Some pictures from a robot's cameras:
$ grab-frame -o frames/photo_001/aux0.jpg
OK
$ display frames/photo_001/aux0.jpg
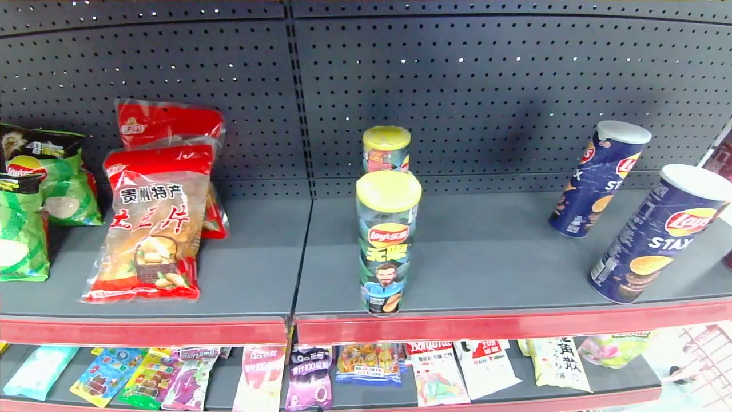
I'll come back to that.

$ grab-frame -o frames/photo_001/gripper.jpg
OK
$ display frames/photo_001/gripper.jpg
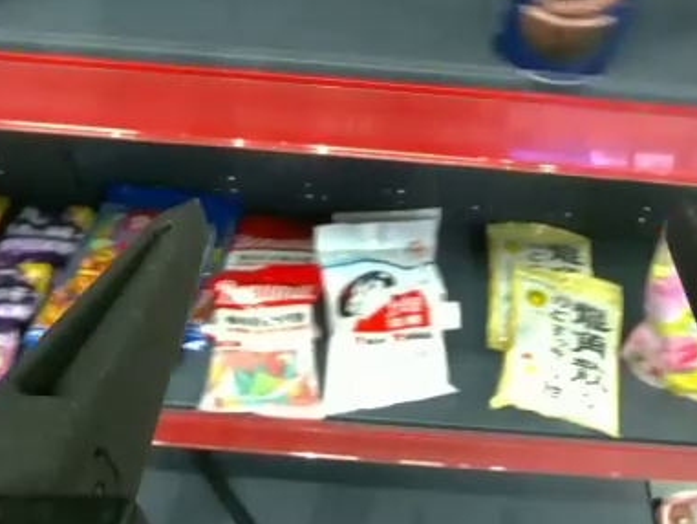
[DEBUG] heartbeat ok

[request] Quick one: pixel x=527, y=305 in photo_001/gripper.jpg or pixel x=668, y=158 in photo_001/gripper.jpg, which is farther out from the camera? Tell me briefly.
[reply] Farther: pixel x=527, y=305 in photo_001/gripper.jpg
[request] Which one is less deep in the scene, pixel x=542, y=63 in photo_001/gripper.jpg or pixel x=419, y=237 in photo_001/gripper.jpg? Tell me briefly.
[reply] Closer: pixel x=542, y=63 in photo_001/gripper.jpg
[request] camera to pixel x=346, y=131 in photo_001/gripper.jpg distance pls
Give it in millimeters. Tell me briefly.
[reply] 313 mm, roughly.
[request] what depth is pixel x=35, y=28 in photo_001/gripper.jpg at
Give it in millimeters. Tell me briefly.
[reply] Around 338 mm.
